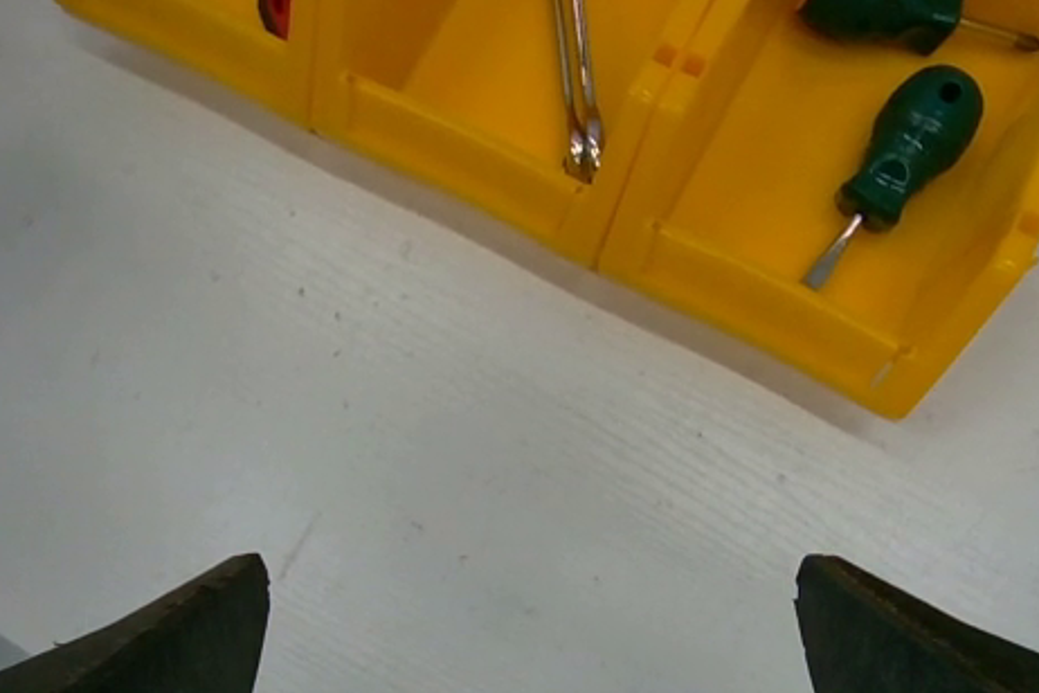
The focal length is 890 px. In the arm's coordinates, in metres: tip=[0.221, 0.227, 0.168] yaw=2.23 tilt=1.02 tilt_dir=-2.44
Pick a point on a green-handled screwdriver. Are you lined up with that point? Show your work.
Green-handled screwdriver: pixel (929, 120)
Spot straight below the gripper: (571, 593)
Offset right in the image ~ 0.132 m
Offset up in the image ~ 0.162 m
Image right, in the arm's axes = (cos(yaw), sin(yaw)) = (cos(2.23), sin(2.23)) = (-0.612, 0.790)
Image up, in the arm's axes = (-sin(yaw), cos(yaw)) = (-0.790, -0.612)
Move = offset right * image right + offset up * image up = 0.132 * (-0.612, 0.790) + 0.162 * (-0.790, -0.612) = (-0.209, 0.005) m
Target = tip + move = (0.221, 0.227) + (-0.209, 0.005) = (0.012, 0.232) m
Distance to move = sqrt((-0.209)**2 + 0.005**2) = 0.209 m
Lined up (within 0.02 m)? 0.209 >= 0.02, so no
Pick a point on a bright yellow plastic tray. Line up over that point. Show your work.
Bright yellow plastic tray: pixel (417, 59)
Spot straight below the gripper: (571, 593)
Offset right in the image ~ -0.057 m
Offset up in the image ~ 0.212 m
Image right, in the arm's axes = (cos(yaw), sin(yaw)) = (cos(2.23), sin(2.23)) = (-0.612, 0.790)
Image up, in the arm's axes = (-sin(yaw), cos(yaw)) = (-0.790, -0.612)
Move = offset right * image right + offset up * image up = -0.057 * (-0.612, 0.790) + 0.212 * (-0.790, -0.612) = (-0.133, -0.175) m
Target = tip + move = (0.221, 0.227) + (-0.133, -0.175) = (0.088, 0.052) m
Distance to move = sqrt((-0.133)**2 + (-0.175)**2) = 0.220 m
Lined up before moving (within 0.02 m)? 0.220 >= 0.02, so no
